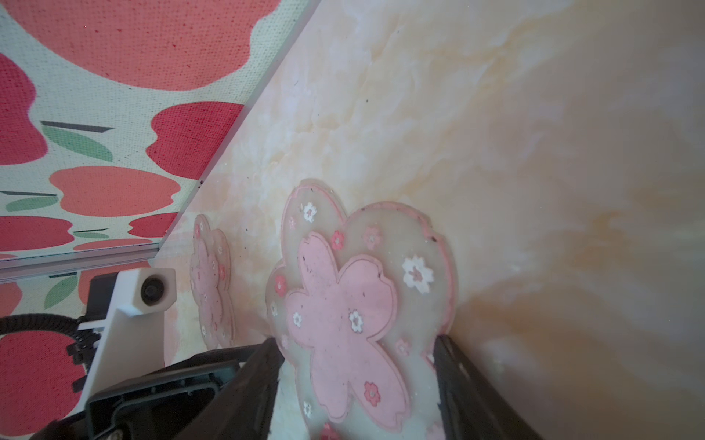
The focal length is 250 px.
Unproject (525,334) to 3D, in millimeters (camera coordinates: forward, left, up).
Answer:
(78, -54, -37)

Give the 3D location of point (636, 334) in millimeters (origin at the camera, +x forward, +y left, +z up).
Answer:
(62, -70, -29)

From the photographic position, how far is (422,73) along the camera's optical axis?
97mm

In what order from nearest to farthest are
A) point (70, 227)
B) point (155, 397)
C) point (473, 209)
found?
point (473, 209)
point (155, 397)
point (70, 227)

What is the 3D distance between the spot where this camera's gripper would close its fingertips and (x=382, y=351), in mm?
30

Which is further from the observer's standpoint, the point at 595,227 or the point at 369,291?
the point at 369,291

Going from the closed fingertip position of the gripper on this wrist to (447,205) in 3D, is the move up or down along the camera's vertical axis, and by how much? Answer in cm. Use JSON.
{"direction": "up", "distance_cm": 5.2}

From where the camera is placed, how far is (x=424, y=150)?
0.322 ft

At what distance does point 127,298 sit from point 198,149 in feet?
0.629

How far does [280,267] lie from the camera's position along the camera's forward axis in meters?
0.180

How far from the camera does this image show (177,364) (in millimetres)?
184

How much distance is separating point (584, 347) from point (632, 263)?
2.5 cm

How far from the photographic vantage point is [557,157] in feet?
0.231

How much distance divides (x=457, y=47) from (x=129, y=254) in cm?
79.8

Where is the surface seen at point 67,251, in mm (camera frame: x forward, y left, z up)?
(524, 615, -83)

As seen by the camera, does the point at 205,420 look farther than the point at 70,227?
No

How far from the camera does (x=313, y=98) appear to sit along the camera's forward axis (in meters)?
0.145

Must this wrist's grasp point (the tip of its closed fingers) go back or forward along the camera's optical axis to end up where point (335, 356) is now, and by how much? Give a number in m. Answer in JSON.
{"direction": "forward", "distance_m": 0.047}

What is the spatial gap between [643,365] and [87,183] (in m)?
0.500

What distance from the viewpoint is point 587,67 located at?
2.57 inches

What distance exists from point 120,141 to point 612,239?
385 mm

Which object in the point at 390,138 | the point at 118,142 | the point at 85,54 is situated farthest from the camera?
the point at 118,142

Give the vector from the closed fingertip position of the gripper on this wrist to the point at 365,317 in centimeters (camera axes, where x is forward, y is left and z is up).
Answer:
(2.9, -0.6, 0.0)

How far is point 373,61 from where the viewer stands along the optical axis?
114 mm

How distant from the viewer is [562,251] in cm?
7.1

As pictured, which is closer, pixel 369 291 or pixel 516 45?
pixel 516 45

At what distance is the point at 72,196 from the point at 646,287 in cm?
53.9
